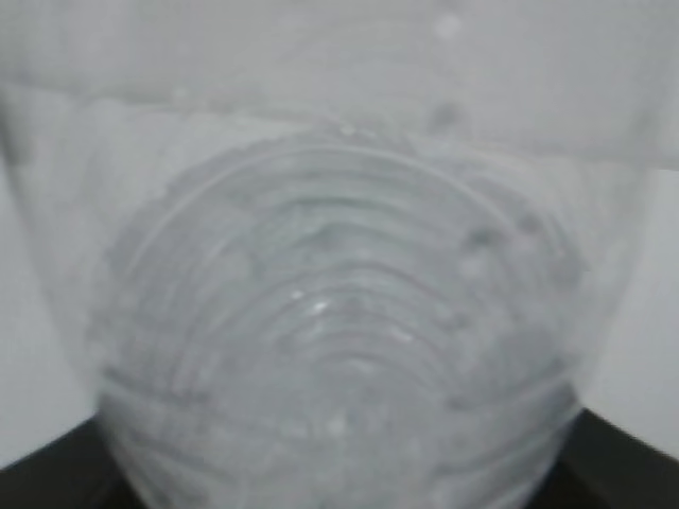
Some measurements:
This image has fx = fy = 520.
<question>depth check: point x=629, y=311 vs point x=591, y=139, which is farther</question>
<answer>Point x=591, y=139.</answer>
<question>Let me know how far beyond point x=30, y=264 point x=499, y=34 sits along the viewing direction.</question>
<answer>48 mm.</answer>
<question>What distance separates point x=607, y=328 from the camera?</question>
<answer>257 mm.</answer>
<question>Along the viewing direction, how far away is point x=5, y=227?</question>
<answer>335 mm.</answer>
<question>At what distance from the camera does point x=153, y=28 appear?</question>
<answer>420 mm.</answer>
<question>what is distance between point x=153, y=28 and point x=629, y=311</question>
<answer>391 mm.</answer>
